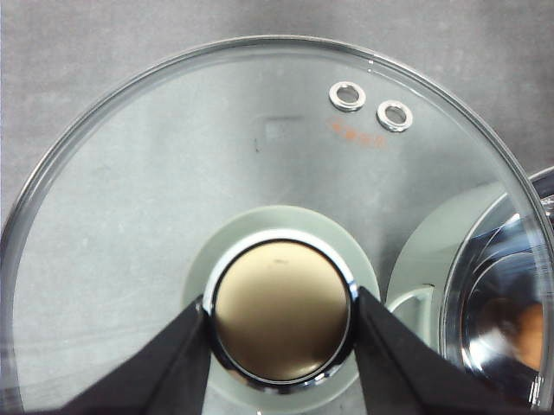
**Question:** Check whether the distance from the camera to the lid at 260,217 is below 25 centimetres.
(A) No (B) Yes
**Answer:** (B)

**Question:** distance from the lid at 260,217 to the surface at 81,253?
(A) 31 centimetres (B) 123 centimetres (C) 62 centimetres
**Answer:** (A)

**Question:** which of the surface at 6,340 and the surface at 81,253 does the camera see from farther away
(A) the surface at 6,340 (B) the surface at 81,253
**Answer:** (B)

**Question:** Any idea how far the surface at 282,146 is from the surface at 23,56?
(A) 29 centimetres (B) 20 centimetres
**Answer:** (A)

